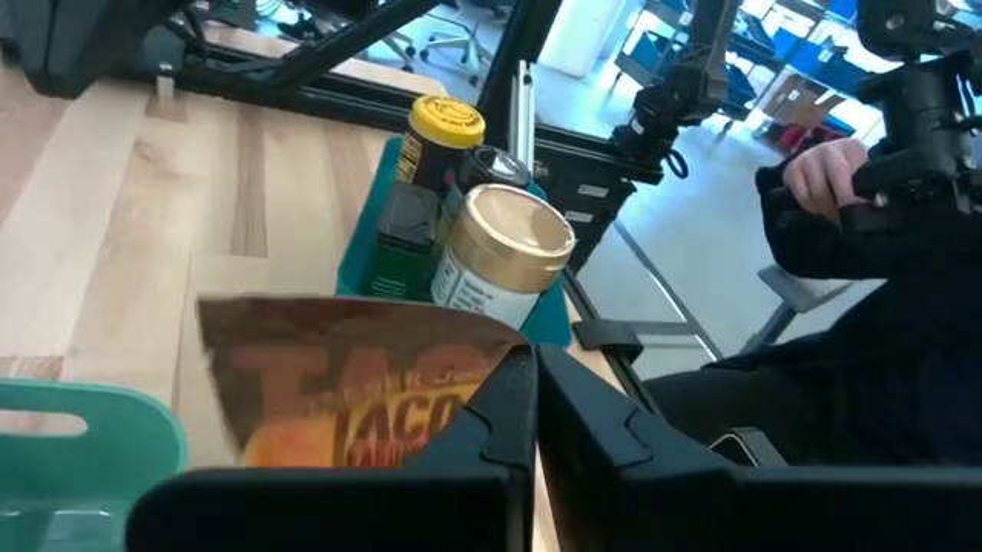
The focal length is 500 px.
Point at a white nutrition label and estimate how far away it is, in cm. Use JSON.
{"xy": [462, 292], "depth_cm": 25.0}
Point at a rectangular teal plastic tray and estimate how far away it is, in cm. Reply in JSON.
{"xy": [547, 324], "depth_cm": 27.5}
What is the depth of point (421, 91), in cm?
64.0
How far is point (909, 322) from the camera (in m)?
0.69
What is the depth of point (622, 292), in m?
2.03
